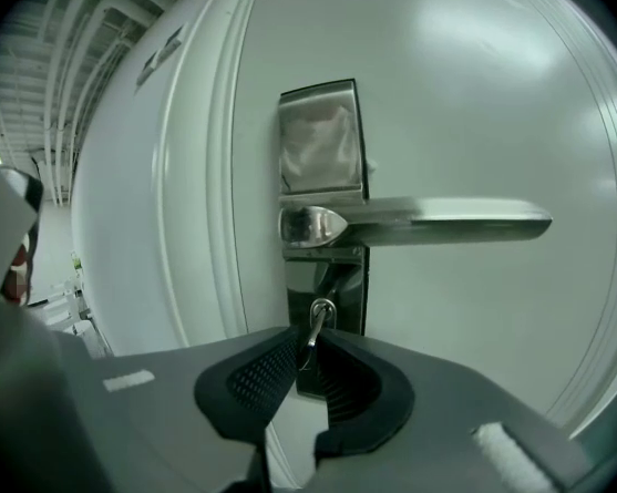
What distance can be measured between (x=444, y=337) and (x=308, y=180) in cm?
17.3

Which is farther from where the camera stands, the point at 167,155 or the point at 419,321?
the point at 167,155

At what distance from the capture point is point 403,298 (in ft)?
0.386

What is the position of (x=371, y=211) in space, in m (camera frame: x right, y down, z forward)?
(0.042, -0.024, 0.106)

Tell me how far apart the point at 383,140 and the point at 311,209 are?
7.6 centimetres

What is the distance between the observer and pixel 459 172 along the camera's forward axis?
9.1 centimetres

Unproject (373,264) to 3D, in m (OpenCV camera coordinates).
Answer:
(0.050, 0.013, 0.121)

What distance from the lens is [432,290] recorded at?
0.110 metres

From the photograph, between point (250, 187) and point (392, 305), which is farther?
point (250, 187)

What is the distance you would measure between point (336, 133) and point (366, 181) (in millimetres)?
41

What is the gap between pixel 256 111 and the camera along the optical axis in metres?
0.132

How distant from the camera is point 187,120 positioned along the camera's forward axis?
0.462 ft

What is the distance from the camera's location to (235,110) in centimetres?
13.8

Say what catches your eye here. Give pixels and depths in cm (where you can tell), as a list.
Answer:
- lever handle [440,222]: 9.7 cm
- steel lock plate [324,155]: 11.1 cm
- small key [317,319]: 13.5 cm
- white door [473,100]

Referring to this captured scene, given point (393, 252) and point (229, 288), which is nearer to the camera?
point (393, 252)

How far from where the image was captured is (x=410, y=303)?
116mm

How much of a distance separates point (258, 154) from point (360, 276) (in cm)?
13.4

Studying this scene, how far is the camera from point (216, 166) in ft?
0.482
